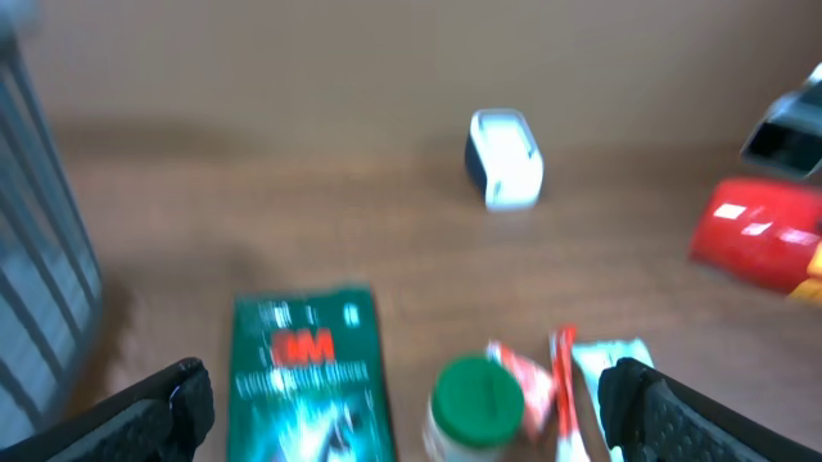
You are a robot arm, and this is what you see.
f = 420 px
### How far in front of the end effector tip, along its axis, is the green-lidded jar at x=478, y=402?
The green-lidded jar at x=478, y=402: 14.2 cm.

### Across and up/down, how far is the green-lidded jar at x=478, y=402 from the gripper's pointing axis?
Shift 4.8 cm right and 16.7 cm down.

